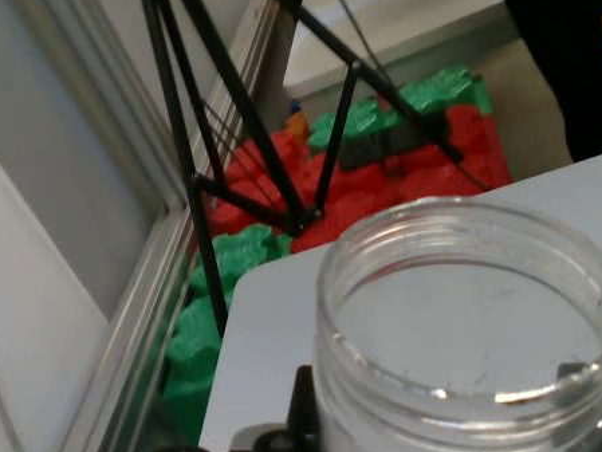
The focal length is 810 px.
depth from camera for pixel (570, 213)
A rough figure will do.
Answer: It's 0.75 metres away.
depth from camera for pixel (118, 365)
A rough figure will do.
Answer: It's 0.88 metres away.
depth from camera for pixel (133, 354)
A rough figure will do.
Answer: It's 0.89 metres away.
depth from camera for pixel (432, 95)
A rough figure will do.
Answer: It's 1.20 metres away.
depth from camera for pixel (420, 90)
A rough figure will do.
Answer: It's 1.24 metres away.
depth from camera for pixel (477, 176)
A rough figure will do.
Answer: It's 0.97 metres away.
